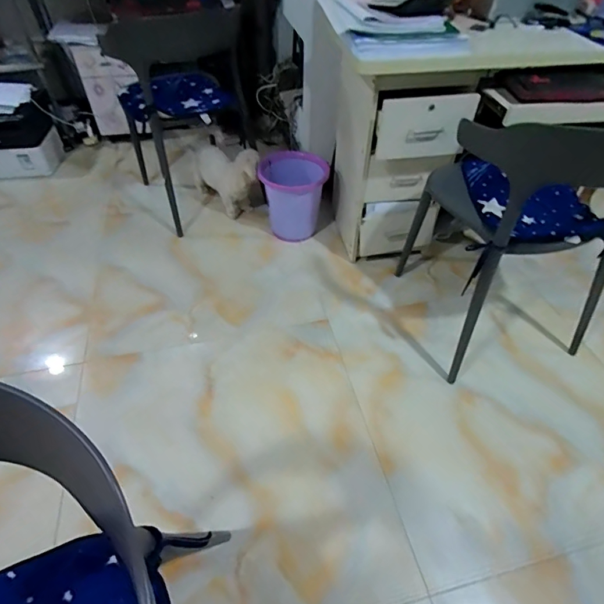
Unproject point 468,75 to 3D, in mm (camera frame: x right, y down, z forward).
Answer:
(477, -646, 1137)

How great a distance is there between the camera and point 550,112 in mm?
1023

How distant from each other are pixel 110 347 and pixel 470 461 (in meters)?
1.169

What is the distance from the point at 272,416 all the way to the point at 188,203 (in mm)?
1238

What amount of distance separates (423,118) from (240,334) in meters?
0.873

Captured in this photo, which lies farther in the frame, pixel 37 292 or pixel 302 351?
pixel 37 292

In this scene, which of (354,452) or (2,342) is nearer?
(354,452)

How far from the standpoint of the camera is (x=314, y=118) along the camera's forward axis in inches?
71.96

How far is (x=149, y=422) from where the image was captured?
1.148 m

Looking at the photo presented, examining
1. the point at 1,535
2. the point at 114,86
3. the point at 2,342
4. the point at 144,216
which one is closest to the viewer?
the point at 1,535

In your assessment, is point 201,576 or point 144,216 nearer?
point 201,576

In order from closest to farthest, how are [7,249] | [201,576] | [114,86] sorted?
[201,576] → [7,249] → [114,86]

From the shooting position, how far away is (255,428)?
3.684 feet

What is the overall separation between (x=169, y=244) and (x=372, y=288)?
2.869 ft

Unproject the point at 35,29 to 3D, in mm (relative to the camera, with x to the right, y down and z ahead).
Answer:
(-1381, -1411, 2059)

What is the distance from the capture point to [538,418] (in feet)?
3.725

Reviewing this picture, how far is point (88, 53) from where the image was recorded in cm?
195.3

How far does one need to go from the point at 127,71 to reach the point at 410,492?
2287mm

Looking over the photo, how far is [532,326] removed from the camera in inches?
56.43

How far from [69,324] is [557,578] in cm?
162.3

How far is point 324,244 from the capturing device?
1685 mm

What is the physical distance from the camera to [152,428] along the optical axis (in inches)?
44.70

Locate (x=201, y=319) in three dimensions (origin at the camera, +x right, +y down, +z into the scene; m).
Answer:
(-0.360, 0.063, 1.419)
